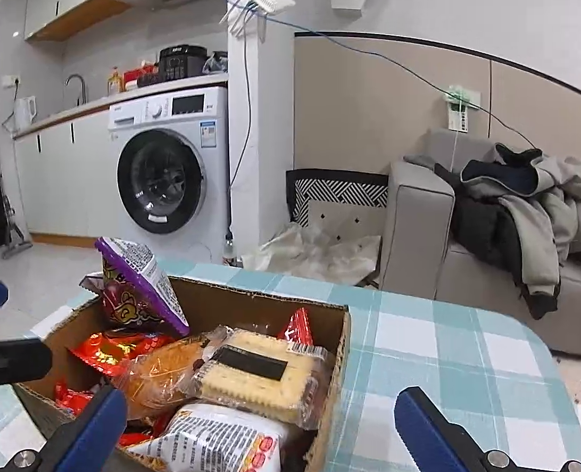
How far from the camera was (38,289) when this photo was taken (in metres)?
1.597

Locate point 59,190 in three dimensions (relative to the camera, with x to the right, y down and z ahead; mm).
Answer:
(-1728, -434, 2036)

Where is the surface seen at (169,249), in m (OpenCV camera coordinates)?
(-0.713, 0.064, 1.846)

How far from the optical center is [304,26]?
187.8cm

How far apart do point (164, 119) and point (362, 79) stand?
1235mm

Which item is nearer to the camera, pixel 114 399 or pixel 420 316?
pixel 114 399

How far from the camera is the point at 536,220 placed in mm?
1010

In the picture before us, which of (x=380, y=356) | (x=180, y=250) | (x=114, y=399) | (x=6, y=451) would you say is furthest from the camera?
(x=180, y=250)

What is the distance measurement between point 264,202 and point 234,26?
0.948 metres

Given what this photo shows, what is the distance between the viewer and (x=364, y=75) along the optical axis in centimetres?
190.9

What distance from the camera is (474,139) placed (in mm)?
1673

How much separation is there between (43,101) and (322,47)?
2.448 metres

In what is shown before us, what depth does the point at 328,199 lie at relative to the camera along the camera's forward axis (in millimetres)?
2180

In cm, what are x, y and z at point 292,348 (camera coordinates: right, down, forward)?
(0.2, 8.2, 22.8)

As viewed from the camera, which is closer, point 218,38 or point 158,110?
point 158,110

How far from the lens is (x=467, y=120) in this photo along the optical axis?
174.0 cm

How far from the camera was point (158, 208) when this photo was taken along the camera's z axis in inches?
67.64

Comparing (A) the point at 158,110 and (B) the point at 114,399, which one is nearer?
(B) the point at 114,399

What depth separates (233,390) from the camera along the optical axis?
7.27 inches

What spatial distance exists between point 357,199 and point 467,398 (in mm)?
1876

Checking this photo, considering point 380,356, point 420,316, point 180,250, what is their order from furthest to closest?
1. point 180,250
2. point 420,316
3. point 380,356

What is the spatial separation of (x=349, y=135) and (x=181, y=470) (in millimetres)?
2141

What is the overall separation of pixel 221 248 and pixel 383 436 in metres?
1.585
